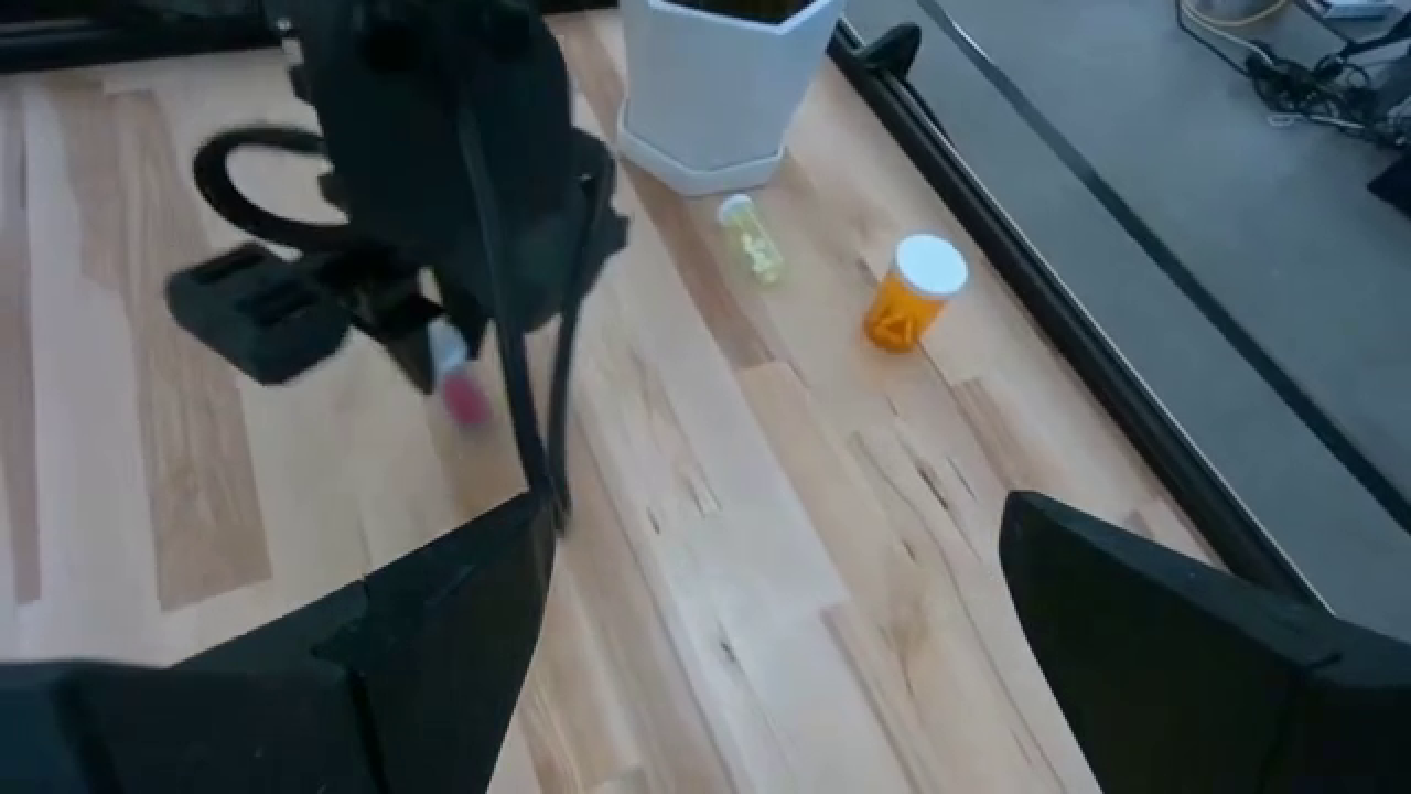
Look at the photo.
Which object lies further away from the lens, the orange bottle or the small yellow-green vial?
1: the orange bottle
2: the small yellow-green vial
2
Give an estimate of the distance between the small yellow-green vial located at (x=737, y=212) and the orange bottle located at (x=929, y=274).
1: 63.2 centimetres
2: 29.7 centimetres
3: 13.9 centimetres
3
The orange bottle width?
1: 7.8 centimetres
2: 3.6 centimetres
2
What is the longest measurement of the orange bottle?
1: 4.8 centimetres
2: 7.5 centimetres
2
